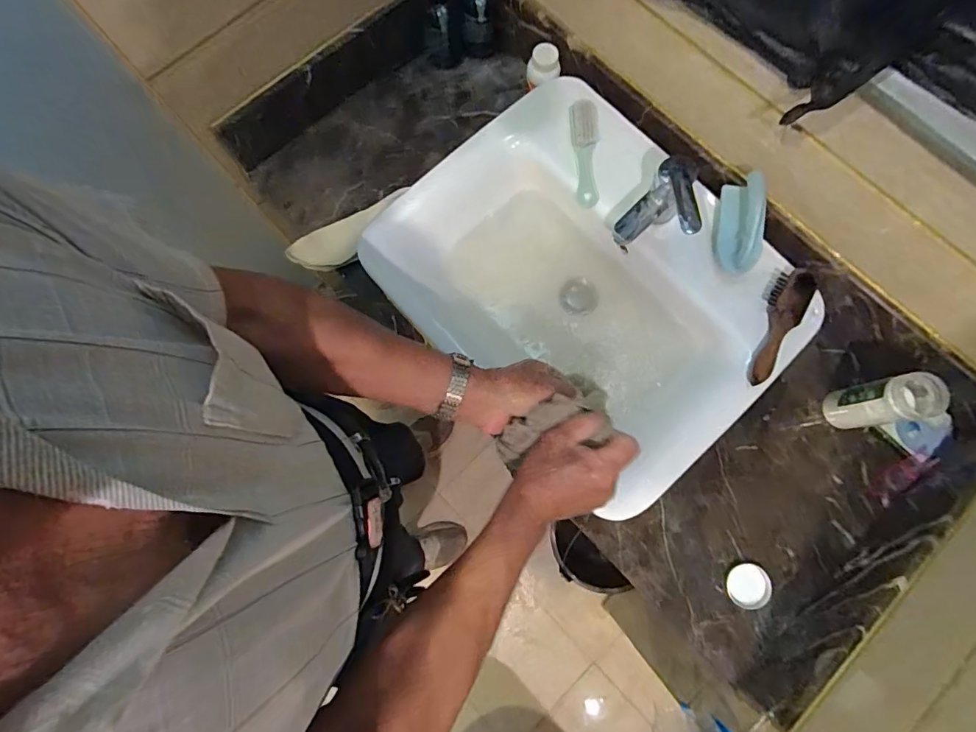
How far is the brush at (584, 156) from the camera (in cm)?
72.3
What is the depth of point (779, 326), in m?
0.638
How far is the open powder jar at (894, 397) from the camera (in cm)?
68.1
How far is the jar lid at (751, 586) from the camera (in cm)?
68.1
